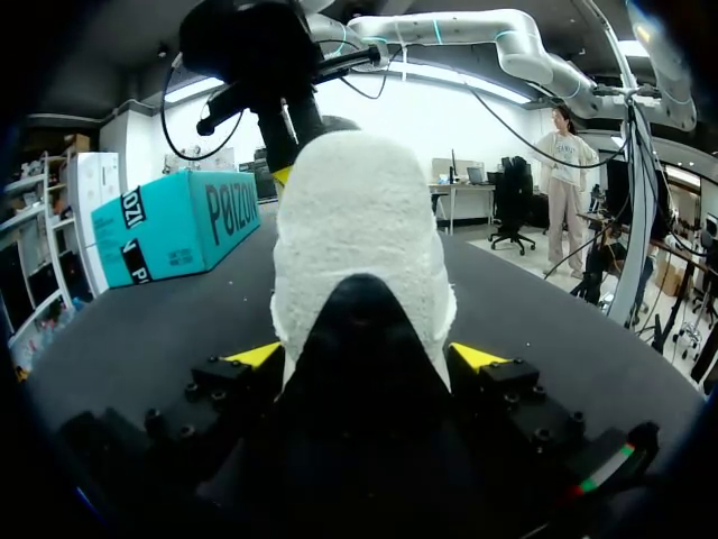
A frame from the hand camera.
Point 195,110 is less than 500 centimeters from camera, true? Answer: yes
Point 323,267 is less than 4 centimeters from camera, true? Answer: no
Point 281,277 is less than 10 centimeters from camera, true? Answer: yes
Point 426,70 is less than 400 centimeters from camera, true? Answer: yes
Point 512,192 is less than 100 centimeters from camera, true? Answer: no
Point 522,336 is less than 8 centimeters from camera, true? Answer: no
